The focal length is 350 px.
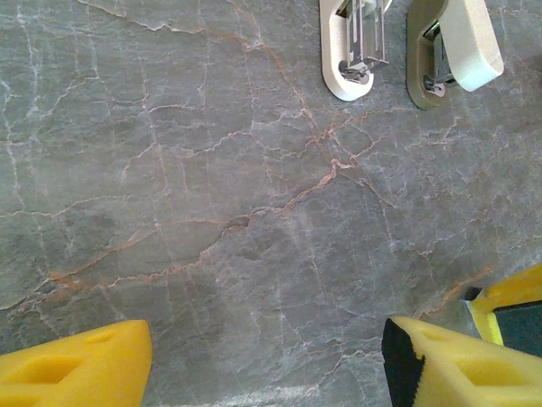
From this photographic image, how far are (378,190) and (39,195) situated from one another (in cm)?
15.1

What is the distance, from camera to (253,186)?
0.150 m

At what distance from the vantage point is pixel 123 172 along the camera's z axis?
125 millimetres

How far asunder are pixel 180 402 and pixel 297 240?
0.079 metres

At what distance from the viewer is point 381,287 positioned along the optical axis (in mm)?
180

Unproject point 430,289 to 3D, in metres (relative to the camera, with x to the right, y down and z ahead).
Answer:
(0.088, 0.048, 0.197)

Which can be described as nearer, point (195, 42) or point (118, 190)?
point (118, 190)

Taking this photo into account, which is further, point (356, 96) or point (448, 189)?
point (448, 189)

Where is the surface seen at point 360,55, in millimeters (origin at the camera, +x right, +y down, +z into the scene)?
(42, -69, 165)

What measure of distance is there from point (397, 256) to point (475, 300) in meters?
0.062

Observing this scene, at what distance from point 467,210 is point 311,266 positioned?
4.85 inches

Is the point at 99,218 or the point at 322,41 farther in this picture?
the point at 322,41

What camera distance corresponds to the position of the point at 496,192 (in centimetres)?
23.9

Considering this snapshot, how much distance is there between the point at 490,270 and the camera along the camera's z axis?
227mm

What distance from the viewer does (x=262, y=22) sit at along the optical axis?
161mm

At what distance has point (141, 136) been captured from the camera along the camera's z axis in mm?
129

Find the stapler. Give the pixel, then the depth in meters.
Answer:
(416, 50), 0.201 meters

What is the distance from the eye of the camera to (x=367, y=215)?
0.180 meters
